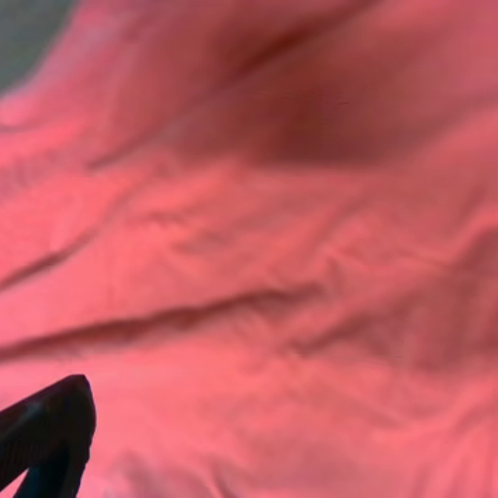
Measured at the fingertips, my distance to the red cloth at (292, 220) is 18.5 cm.
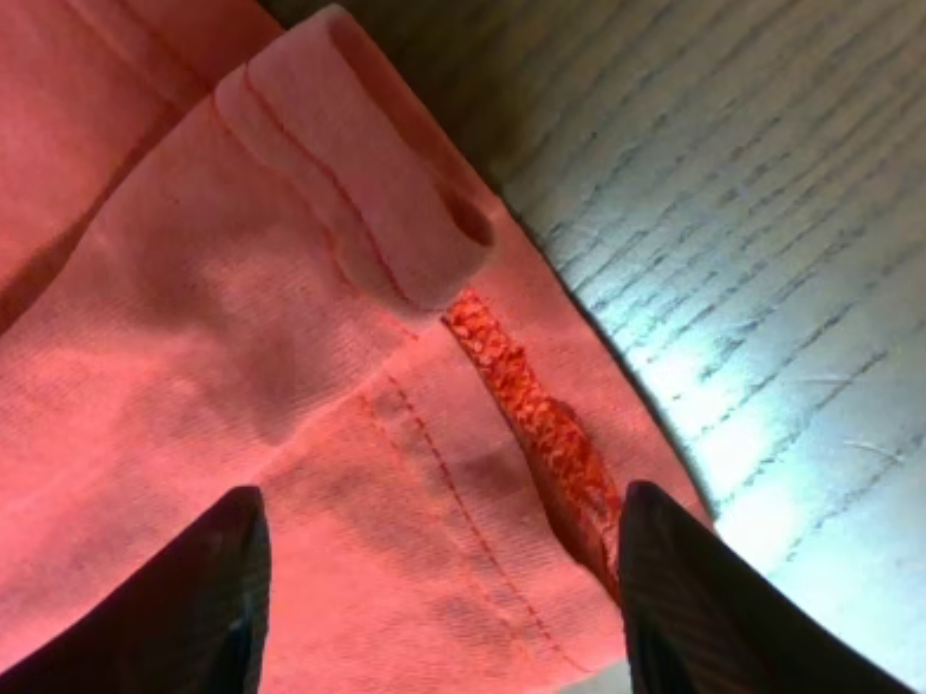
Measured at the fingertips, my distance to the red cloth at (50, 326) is 6.7 cm.
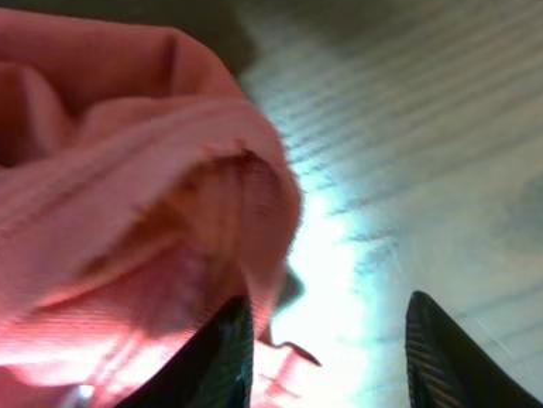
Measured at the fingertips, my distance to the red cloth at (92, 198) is 6.0 cm.
